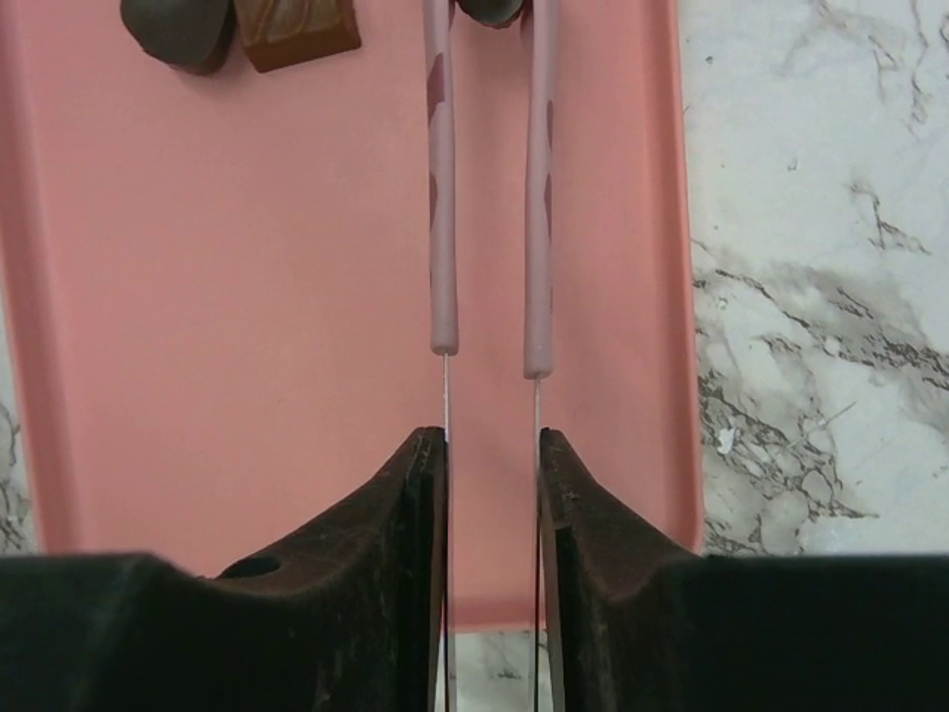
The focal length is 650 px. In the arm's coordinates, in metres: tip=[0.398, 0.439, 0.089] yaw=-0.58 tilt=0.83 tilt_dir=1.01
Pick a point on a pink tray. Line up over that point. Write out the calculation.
Pink tray: pixel (209, 200)
Going straight down, the gripper lands at: (506, 408)
Error right in the picture ≈ -0.098 m
Error up in the picture ≈ 0.070 m
Picture right, in the arm's axes = (cos(yaw), sin(yaw)) = (cos(-0.58), sin(-0.58)) = (0.836, -0.548)
Picture up, in the arm's axes = (-sin(yaw), cos(yaw)) = (0.548, 0.836)
Move = error right * picture right + error up * picture up = -0.098 * (0.836, -0.548) + 0.070 * (0.548, 0.836) = (-0.044, 0.112) m
New position = tip + move = (0.398, 0.439) + (-0.044, 0.112) = (0.354, 0.551) m
Length of the move = sqrt((-0.044)^2 + 0.112^2) = 0.120 m
Already lined up (within 0.02 m)? 0.120 >= 0.02, so no
